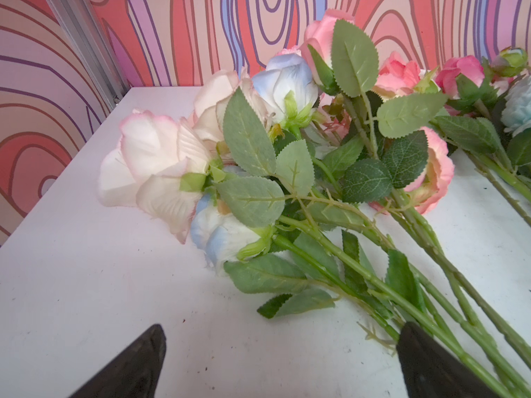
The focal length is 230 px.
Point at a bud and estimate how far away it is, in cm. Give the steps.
Location: (509, 63)
Endpoints: (500, 52), (521, 71)
Apparent size = √((521 - 500)² + (71 - 52)²) = 28 px
Actual size ≈ 3.1 cm
Depth = focal length × actual size / apparent size = 230 × 3.1 / 28 = 25.5 cm
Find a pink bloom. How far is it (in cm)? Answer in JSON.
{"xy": [465, 65], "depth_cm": 27.4}
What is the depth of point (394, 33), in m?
0.358
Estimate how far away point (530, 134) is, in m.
0.204
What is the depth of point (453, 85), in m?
0.278
